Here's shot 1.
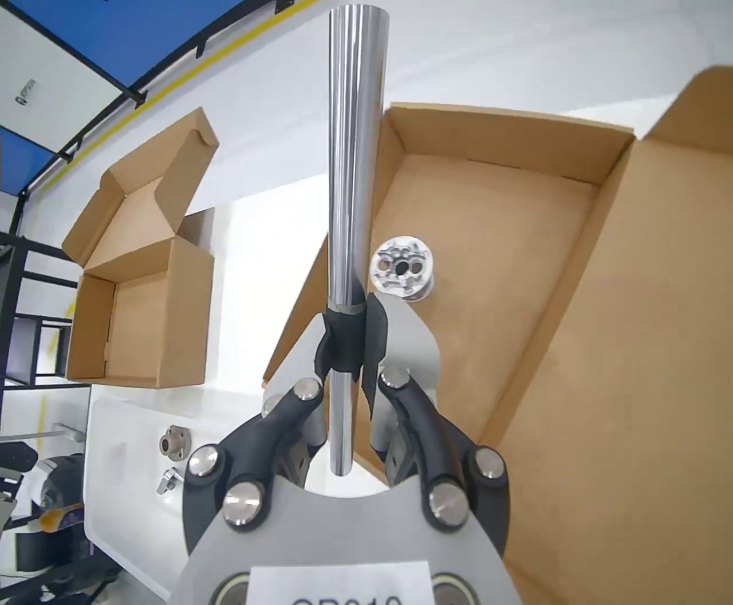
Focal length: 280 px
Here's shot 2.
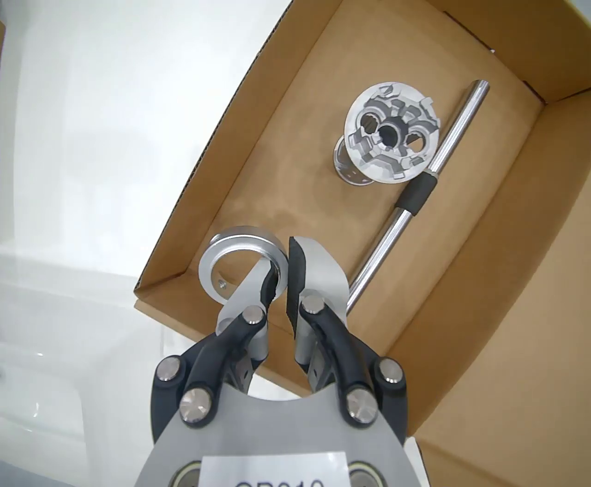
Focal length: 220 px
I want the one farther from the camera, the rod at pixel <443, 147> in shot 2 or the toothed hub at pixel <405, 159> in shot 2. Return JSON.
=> {"estimate": "rod"}
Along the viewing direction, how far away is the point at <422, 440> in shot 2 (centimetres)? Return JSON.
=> {"estimate_cm": 14.5}
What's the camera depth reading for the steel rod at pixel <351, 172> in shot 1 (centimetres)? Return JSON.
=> {"estimate_cm": 8.9}
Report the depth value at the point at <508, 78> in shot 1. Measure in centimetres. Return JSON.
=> {"estimate_cm": 87.9}
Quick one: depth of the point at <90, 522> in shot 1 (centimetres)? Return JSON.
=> {"estimate_cm": 33.9}
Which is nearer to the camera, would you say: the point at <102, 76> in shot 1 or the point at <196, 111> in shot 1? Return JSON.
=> {"estimate": "point at <196, 111> in shot 1"}
